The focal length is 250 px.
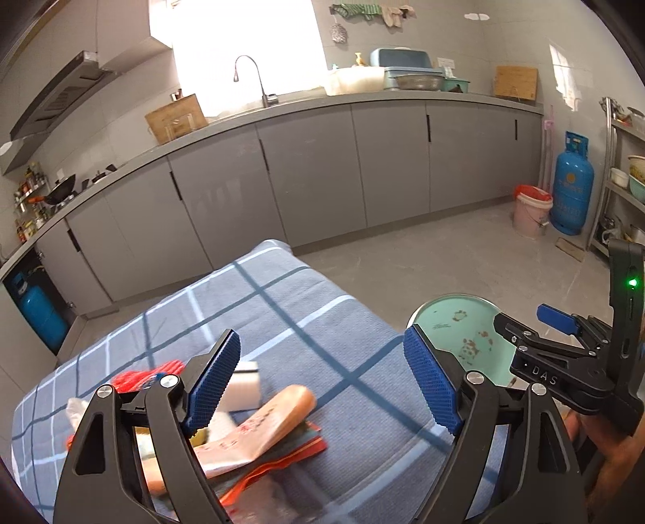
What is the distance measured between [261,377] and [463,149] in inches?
58.44

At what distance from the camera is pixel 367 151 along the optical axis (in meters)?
1.079

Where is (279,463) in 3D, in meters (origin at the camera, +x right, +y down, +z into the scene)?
(-0.030, 0.150, 0.143)

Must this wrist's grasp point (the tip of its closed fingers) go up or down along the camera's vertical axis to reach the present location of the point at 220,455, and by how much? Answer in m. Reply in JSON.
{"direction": "down", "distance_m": 0.097}

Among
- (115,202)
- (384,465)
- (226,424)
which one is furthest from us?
(115,202)

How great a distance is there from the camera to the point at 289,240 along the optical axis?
126.1 centimetres

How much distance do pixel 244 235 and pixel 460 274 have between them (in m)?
1.046

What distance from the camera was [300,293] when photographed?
0.371m

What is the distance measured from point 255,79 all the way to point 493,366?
1671 millimetres

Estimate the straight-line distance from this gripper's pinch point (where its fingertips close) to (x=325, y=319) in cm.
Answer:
19.3

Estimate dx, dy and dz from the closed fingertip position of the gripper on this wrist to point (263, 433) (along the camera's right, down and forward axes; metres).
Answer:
(-0.041, 0.090, 0.019)

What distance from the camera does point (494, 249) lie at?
42.84 inches

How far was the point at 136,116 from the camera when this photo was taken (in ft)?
3.620

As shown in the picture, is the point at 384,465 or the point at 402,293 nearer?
the point at 384,465

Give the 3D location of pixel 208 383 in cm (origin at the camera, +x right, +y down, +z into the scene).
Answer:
(-4.0, 4.3, 7.6)

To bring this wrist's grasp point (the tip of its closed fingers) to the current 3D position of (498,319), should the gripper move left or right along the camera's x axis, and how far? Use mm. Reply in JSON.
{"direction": "right", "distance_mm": 157}

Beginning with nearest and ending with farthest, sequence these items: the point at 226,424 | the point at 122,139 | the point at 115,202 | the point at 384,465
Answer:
the point at 384,465 < the point at 226,424 < the point at 115,202 < the point at 122,139

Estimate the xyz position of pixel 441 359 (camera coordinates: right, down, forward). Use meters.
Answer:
(0.047, 0.036, 0.082)

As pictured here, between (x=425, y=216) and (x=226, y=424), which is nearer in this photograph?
(x=226, y=424)

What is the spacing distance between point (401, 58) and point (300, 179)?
1.067 metres

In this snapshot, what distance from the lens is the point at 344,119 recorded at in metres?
0.975

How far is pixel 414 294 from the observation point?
0.985 meters

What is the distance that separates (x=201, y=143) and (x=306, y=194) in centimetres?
54.7

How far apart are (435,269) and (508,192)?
1053 millimetres

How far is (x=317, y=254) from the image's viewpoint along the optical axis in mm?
1343

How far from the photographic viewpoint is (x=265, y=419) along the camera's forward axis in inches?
6.51

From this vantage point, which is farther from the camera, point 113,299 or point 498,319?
point 113,299
